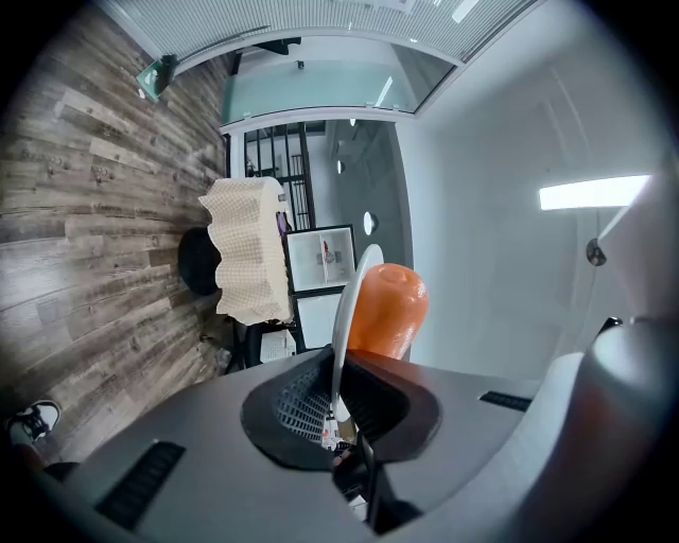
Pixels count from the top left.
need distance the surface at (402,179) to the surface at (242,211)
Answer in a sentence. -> The actual distance between the surface at (402,179) and the surface at (242,211) is close to 1.73 metres.
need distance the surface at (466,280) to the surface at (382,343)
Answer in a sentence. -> The actual distance between the surface at (466,280) and the surface at (382,343) is close to 2.52 metres.
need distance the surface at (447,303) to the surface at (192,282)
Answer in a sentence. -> The actual distance between the surface at (447,303) and the surface at (192,282) is close to 2.71 metres.
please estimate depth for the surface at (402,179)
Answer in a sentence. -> The distance between the lens and the surface at (402,179) is 1.63 metres.
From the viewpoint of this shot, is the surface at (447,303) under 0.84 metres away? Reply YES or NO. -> NO
